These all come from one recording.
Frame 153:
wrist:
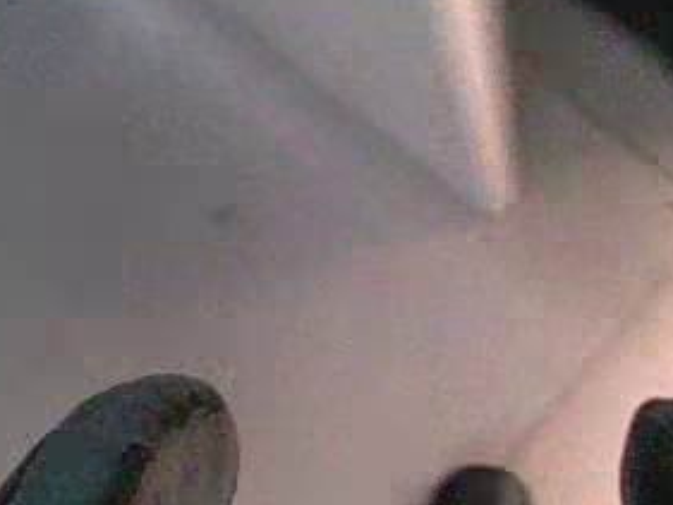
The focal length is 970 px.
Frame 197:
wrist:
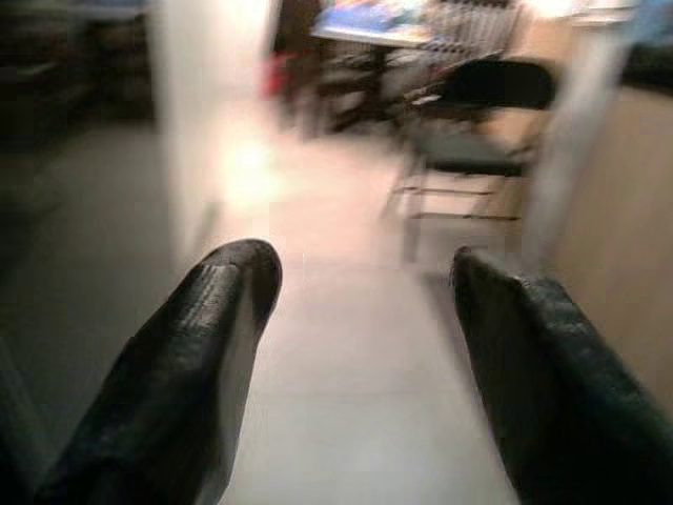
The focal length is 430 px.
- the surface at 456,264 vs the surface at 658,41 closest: The surface at 456,264
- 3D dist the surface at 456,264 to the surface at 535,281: 29 millimeters
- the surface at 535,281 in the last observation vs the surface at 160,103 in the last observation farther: The surface at 160,103 in the last observation
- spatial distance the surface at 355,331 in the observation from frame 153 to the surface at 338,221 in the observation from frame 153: 72 millimeters
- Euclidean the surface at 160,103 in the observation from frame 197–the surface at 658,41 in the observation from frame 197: 1053 millimeters
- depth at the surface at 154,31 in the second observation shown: 887 millimeters
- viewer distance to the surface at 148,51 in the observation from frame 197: 877 millimeters
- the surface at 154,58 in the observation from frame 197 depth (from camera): 892 millimeters
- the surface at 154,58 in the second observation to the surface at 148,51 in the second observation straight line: 18 millimeters
